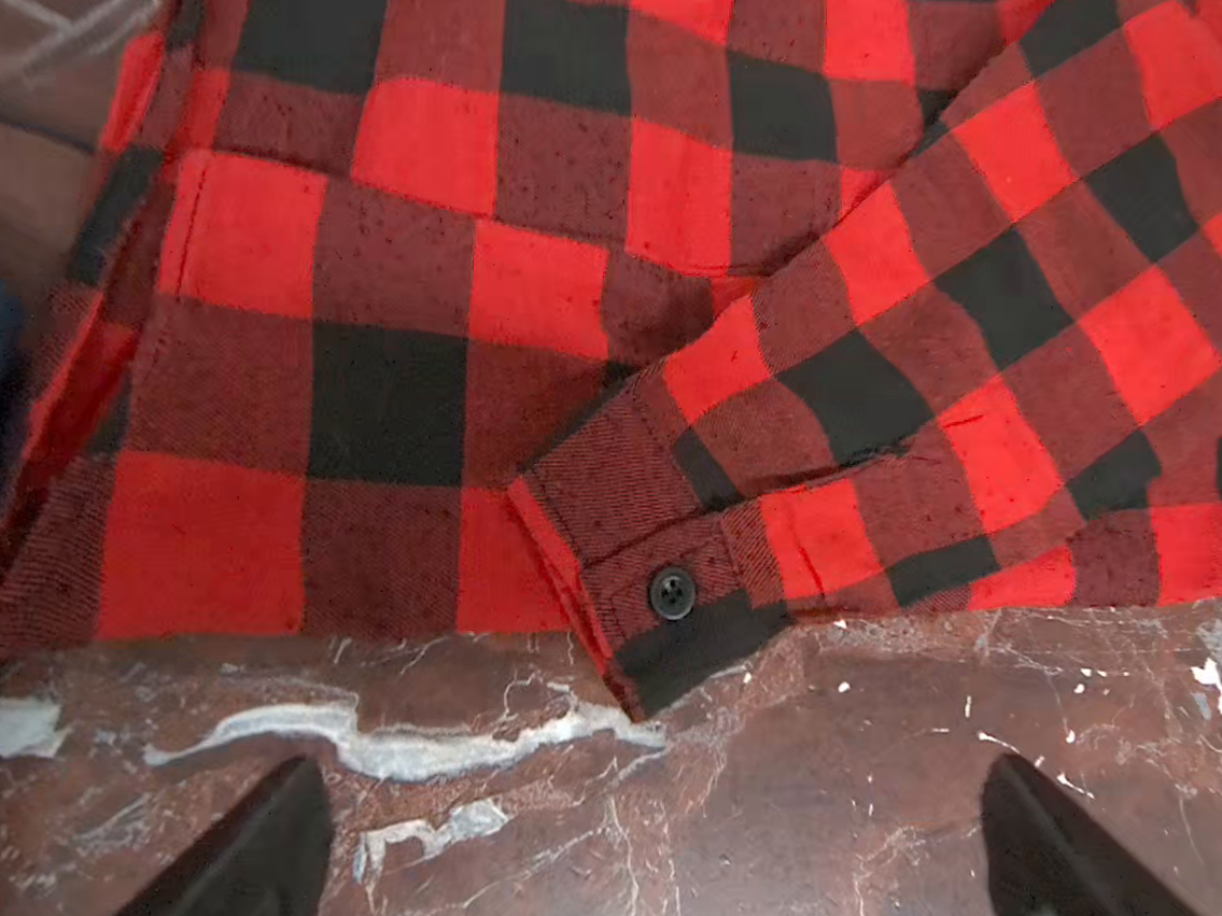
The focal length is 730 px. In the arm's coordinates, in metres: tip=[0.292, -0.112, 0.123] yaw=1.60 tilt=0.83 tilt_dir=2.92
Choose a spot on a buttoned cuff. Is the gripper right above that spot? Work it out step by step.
Buttoned cuff: at (665, 572)
Going straight down, the gripper lands at: (541, 730)
Offset right in the picture ≈ 0.027 m
Offset up in the picture ≈ 0.036 m
Picture right, in the arm's axes = (cos(yaw), sin(yaw)) = (cos(1.60), sin(1.60)) = (-0.029, 1.000)
Picture up, in the arm's axes = (-sin(yaw), cos(yaw)) = (-1.000, -0.029)
Move = offset right · picture right + offset up · picture up = 0.027 · (-0.029, 1.000) + 0.036 · (-1.000, -0.029) = (-0.037, 0.026) m
Target = tip + move = (0.292, -0.112) + (-0.037, 0.026) = (0.255, -0.086) m
Distance to move = √((-0.037)² + 0.026²) = 0.045 m
Lined up (within 0.02 m)? 0.045 ≥ 0.02, so no
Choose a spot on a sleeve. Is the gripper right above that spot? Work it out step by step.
Sleeve: at (1023, 281)
Going straight down, the gripper lands at: (541, 730)
Offset right in the picture ≈ 0.164 m
Offset up in the picture ≈ 0.136 m
Picture right, in the arm's axes = (cos(yaw), sin(yaw)) = (cos(1.60), sin(1.60)) = (-0.029, 1.000)
Picture up, in the arm's axes = (-sin(yaw), cos(yaw)) = (-1.000, -0.029)
Move = offset right · picture right + offset up · picture up = 0.164 · (-0.029, 1.000) + 0.136 · (-1.000, -0.029) = (-0.141, 0.160) m
Target = tip + move = (0.292, -0.112) + (-0.141, 0.160) = (0.151, 0.048) m
Distance to move = √((-0.141)² + 0.160²) = 0.213 m
Lined up (within 0.02 m)? 0.213 ≥ 0.02, so no
